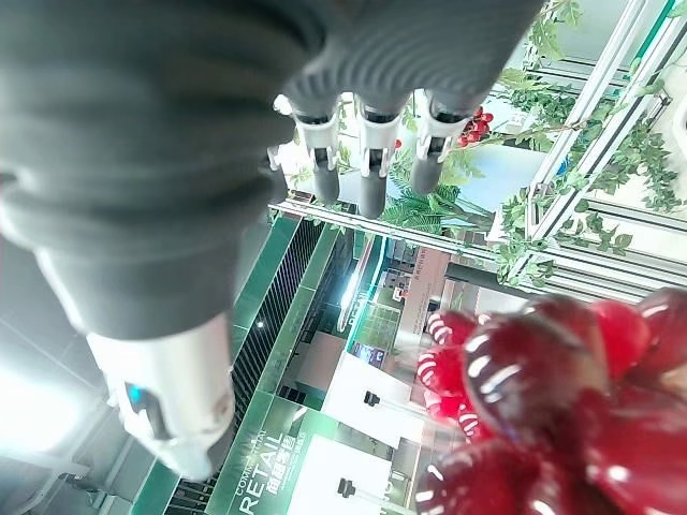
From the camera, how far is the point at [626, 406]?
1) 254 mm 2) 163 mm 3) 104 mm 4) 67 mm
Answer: 4
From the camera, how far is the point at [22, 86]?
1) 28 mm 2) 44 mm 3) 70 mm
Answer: 2
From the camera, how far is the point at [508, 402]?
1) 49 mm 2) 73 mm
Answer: 2
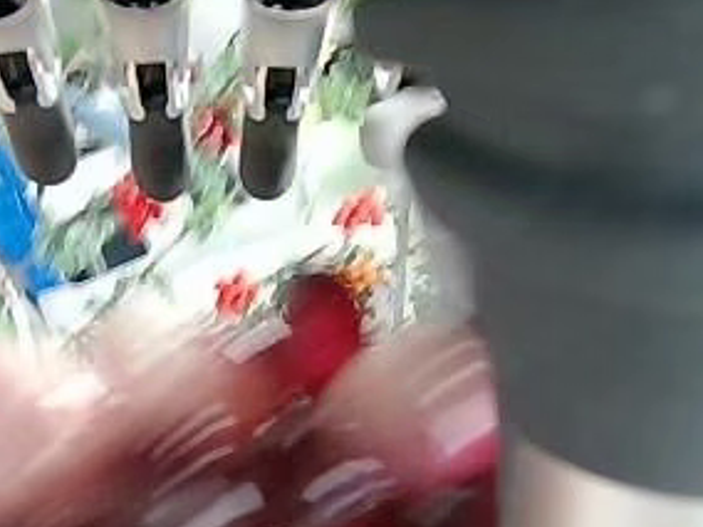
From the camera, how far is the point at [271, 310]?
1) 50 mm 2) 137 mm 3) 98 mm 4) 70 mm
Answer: 2
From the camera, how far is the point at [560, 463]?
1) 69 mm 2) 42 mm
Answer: 1
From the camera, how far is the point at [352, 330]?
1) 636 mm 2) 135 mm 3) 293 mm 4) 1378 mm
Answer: 2
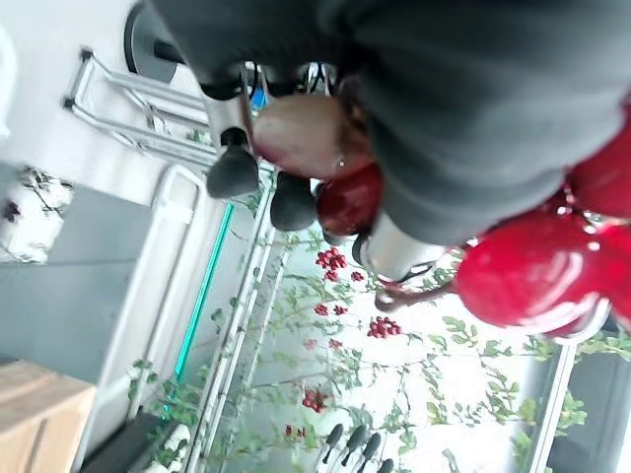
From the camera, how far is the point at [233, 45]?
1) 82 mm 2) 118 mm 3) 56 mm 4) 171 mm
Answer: 1
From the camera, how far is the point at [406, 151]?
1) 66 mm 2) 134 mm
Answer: 1
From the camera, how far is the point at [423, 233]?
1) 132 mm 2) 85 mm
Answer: 2
